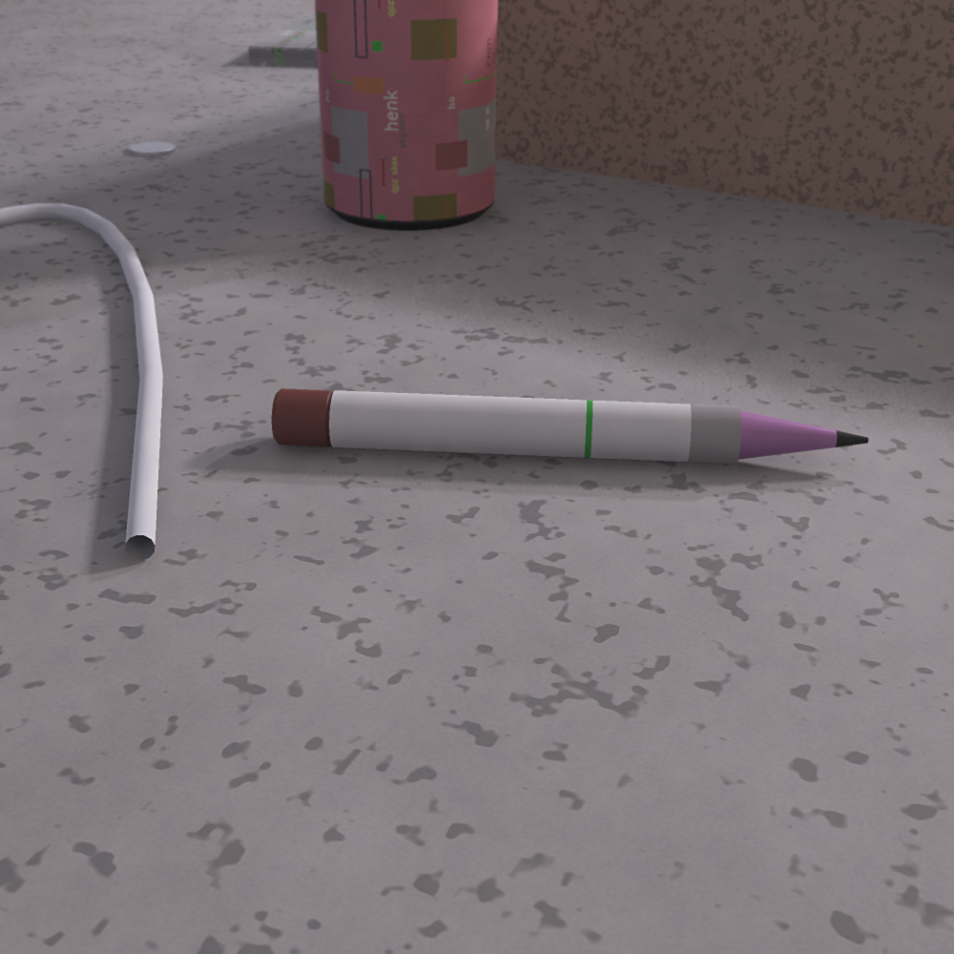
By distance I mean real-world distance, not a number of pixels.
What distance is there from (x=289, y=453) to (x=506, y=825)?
13.9 cm

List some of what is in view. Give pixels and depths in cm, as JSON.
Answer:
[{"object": "marker", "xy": [540, 426], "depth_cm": 30.6}]

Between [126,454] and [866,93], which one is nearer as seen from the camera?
[126,454]

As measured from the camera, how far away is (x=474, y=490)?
11.75 inches

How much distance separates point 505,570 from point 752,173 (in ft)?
1.021

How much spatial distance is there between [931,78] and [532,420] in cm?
26.3

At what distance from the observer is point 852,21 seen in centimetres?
48.2

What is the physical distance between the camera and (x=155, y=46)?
0.852 m

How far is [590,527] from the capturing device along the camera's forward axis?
0.284m

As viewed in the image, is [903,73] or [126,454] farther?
[903,73]

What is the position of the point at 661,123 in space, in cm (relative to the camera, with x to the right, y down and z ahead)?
(7.6, -14.5, 53.6)

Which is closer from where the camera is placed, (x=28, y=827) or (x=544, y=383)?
(x=28, y=827)

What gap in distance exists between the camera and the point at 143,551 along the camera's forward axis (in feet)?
0.895

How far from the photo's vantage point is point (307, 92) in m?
0.718

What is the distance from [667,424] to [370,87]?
21.3cm

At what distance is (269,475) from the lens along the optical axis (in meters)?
0.305

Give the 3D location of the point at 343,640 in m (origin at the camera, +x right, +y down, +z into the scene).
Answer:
(-0.025, 0.031, 0.244)

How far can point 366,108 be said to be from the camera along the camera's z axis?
0.461m
